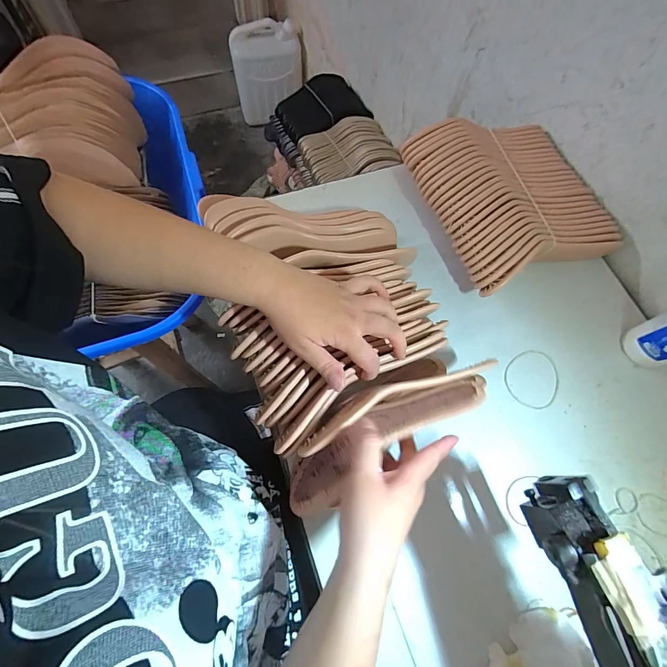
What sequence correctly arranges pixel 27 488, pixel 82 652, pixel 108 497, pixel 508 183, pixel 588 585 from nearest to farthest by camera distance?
pixel 82 652 < pixel 27 488 < pixel 108 497 < pixel 588 585 < pixel 508 183

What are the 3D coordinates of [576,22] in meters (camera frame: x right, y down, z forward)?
(0.305, -0.391, 0.464)

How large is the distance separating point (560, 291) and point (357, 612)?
0.463 metres

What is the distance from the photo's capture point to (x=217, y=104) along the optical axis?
5.484 feet

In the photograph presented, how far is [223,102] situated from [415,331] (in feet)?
5.585

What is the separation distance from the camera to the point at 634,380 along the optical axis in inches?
18.31

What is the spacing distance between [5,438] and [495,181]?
1.766ft

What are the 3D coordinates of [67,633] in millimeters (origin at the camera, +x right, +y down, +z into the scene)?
(-114, 128, 158)

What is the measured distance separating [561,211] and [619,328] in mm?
175

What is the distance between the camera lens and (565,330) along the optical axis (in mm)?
490

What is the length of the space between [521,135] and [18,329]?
0.628 metres

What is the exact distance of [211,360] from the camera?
49.20 inches

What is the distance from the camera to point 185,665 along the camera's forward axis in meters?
0.175

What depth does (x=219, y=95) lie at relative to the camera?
5.365 ft

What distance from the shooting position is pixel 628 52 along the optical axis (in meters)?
0.421

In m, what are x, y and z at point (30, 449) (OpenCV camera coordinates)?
(-0.148, 0.057, 0.180)

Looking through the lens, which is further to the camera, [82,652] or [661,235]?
[661,235]

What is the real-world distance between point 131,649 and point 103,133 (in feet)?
2.014

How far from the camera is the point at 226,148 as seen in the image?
1616 mm

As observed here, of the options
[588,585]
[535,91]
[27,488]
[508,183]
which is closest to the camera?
[27,488]

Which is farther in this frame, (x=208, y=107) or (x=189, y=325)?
(x=208, y=107)

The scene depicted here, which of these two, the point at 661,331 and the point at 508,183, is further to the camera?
the point at 508,183

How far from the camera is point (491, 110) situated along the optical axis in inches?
24.76
